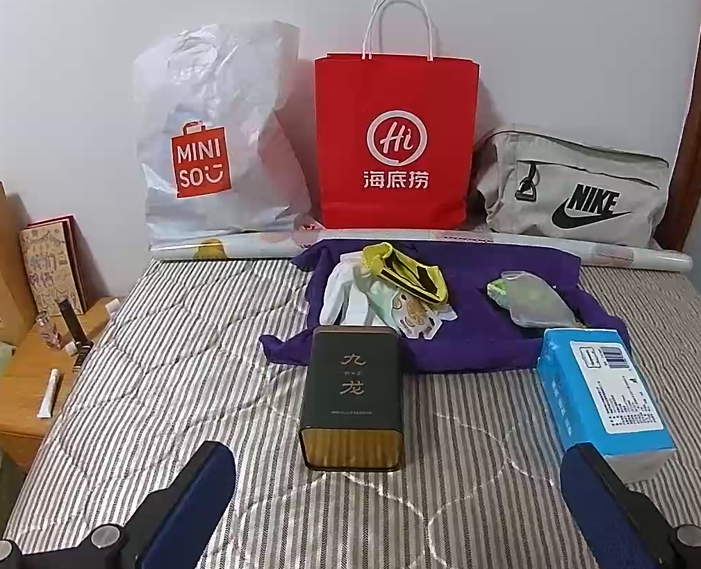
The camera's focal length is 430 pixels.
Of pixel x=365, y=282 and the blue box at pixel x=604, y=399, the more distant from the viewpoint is pixel x=365, y=282.
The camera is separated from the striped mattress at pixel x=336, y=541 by 285 mm.
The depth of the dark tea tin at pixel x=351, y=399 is 325 mm.
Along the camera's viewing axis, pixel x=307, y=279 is 576 mm out.
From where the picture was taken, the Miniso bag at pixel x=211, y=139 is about 536 mm away.
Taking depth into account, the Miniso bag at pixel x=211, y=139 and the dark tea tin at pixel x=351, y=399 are 405 mm apart.
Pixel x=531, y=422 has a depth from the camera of 372 mm.
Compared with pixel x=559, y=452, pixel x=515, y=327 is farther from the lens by 123 mm.
